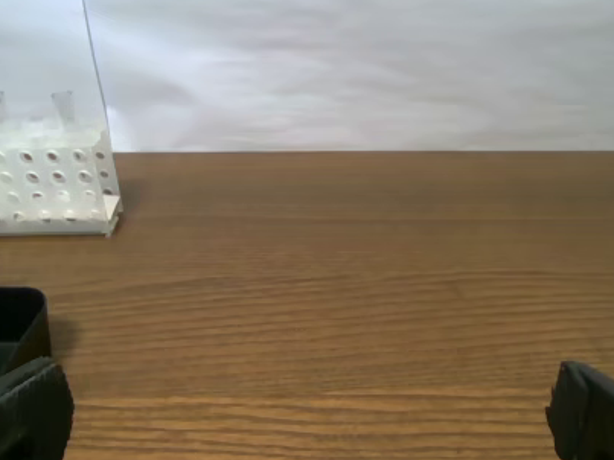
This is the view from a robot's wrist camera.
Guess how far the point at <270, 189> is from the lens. I'd say 54.4 cm.
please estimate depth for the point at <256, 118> Roughly 61.0 cm.
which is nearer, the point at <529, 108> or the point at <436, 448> The point at <436, 448>, it seems.
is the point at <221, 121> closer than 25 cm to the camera No.
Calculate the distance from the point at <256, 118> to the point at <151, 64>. About 13.3 cm, straight-line.
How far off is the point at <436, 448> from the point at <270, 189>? About 33.4 cm apart.
